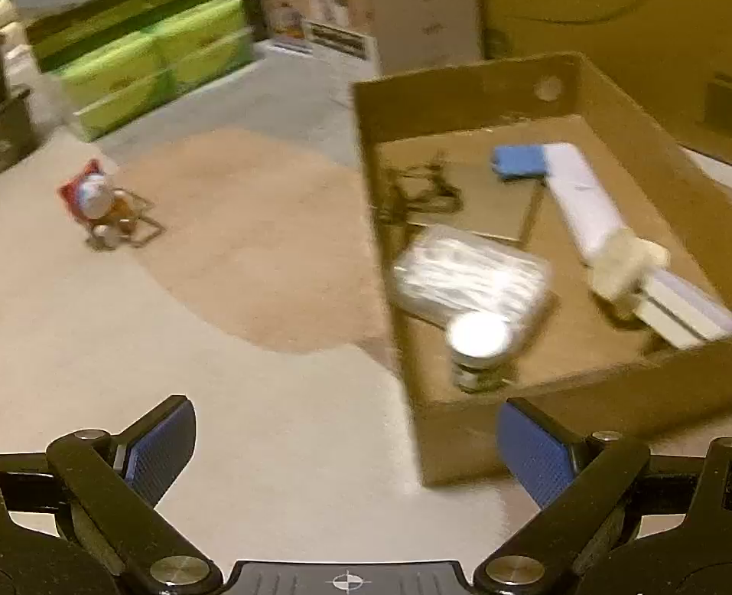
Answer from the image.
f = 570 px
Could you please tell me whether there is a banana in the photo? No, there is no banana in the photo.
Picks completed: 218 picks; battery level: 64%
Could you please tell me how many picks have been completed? 218 picks
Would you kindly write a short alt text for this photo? A gripper faces a pale surface with an open cardboard box of assorted items on the right and a small colourful object on the left.
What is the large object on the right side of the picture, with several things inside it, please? An open cardboard box
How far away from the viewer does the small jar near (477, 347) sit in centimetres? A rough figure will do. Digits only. 28
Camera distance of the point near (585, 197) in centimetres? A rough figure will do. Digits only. 38
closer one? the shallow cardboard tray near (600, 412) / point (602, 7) shallow cardboard tray near (600, 412)
